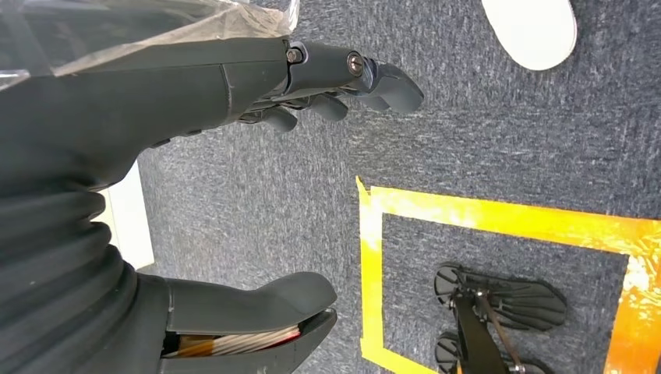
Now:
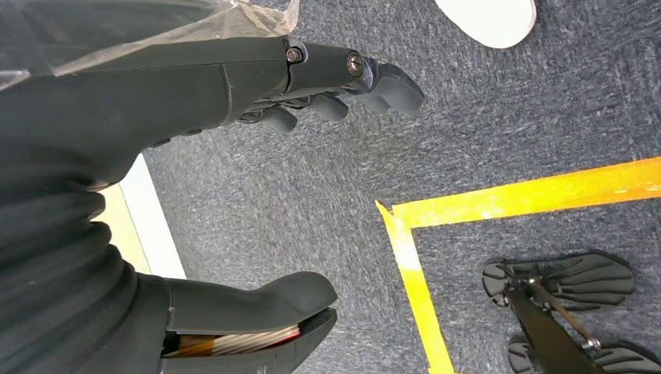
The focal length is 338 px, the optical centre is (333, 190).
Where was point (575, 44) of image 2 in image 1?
[598, 88]
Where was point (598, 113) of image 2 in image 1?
[593, 161]
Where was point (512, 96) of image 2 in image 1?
[521, 119]
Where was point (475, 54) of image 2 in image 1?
[500, 66]
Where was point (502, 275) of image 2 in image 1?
[454, 279]
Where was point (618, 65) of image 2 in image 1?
[629, 122]
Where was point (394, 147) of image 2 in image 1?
[390, 130]
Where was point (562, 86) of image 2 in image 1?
[570, 126]
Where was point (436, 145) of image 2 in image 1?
[432, 142]
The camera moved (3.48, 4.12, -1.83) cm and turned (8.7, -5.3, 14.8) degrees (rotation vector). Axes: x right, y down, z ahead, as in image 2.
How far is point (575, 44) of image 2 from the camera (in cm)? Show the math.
Match in image 1: (598, 88)
Lens distortion: small
With the camera's turn undone = (598, 88) rotated by (-8.7, 5.3, -14.8) degrees = (607, 67)
Parallax in x = 607 − 575 = 32 px
Pixels from centre = 607 − 333 = 274 px
Depth = (focal length × move right − pixels from centre × move ahead) / parallax = (338 × 3.48 − 274 × (-1.83)) / 32 = (1176.24 − (-501.42)) / 32 = 1677.66 / 32 = 52.4 cm
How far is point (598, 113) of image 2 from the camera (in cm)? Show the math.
Match in image 1: (593, 161)
Lens distortion: small
With the camera's turn undone = (593, 161) rotated by (-8.7, 5.3, -14.8) degrees = (630, 138)
Parallax in x = 630 − 598 = 32 px
Pixels from centre = 630 − 333 = 297 px
Depth = (focal length × move right − pixels from centre × move ahead) / parallax = (338 × 3.48 − 297 × (-1.83)) / 32 = (1176.24 − (-543.51)) / 32 = 1719.75 / 32 = 53.7 cm
